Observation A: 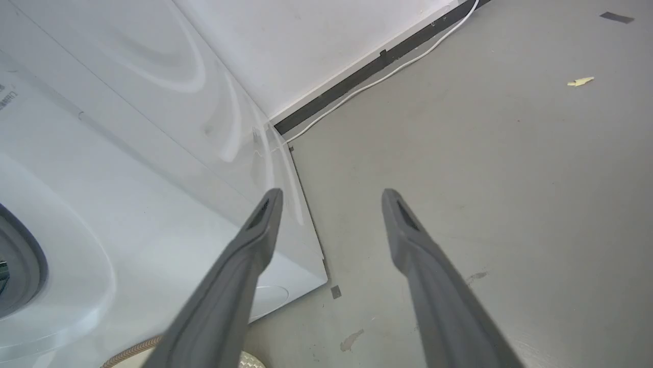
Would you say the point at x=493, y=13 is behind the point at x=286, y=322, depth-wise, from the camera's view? yes
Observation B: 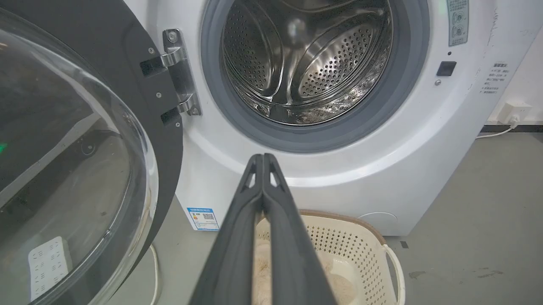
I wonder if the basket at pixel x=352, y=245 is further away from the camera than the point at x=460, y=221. no
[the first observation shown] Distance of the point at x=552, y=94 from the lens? approximately 50.2 centimetres
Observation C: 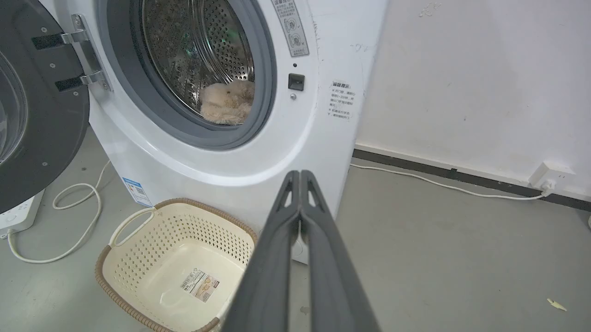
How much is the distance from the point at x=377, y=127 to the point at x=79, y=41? approximately 85.1 centimetres
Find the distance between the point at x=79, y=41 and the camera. approximately 40.8 centimetres
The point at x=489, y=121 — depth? approximately 71.8 centimetres
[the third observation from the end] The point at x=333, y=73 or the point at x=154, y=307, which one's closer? the point at x=154, y=307
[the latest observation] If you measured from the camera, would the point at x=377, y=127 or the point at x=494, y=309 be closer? the point at x=494, y=309
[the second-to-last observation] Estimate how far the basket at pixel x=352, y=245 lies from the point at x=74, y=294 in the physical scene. approximately 55.2 centimetres
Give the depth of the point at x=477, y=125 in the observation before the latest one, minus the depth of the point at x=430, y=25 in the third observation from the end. -35.0 centimetres
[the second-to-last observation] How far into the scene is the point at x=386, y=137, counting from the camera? approximately 40.4 centimetres
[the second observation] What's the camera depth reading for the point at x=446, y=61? approximately 31.0 centimetres
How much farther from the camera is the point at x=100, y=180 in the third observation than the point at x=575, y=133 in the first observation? 44.0 centimetres
